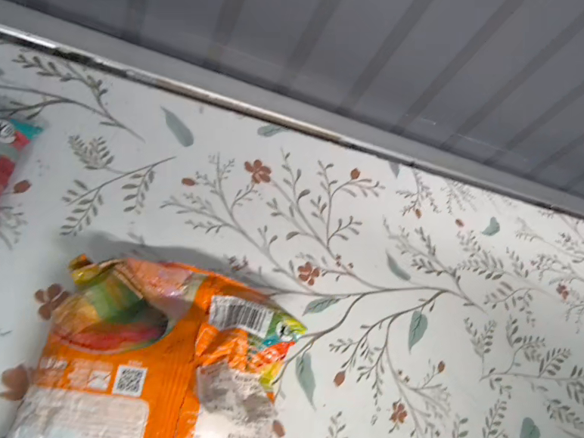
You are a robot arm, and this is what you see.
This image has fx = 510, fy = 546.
Question: What depth does the camera see pixel <306, 232> at? In mm, please.
Answer: 361 millimetres

Question: Which has the larger depth value, pixel <399, 108> or pixel <252, 378>?
Answer: pixel <399, 108>

Question: Compared with pixel <574, 215>, is pixel <267, 22> farther from the camera? Yes or no?
Answer: no

Question: From this vantage point, how far off is pixel <368, 55>? In mm, please.
Answer: 393 millimetres

Question: depth from camera for pixel <472, 61>
In mm, please.
Answer: 390 millimetres

Question: Distance from pixel <306, 232> to pixel <472, 61>? In mm, please.
Answer: 184 millimetres

